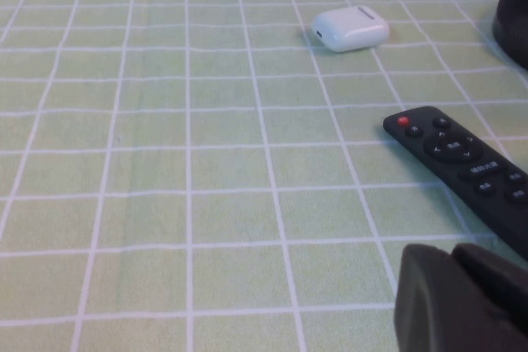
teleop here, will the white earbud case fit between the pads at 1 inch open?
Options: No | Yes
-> No
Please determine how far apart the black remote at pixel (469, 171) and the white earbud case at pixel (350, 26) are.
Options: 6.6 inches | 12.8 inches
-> 6.6 inches
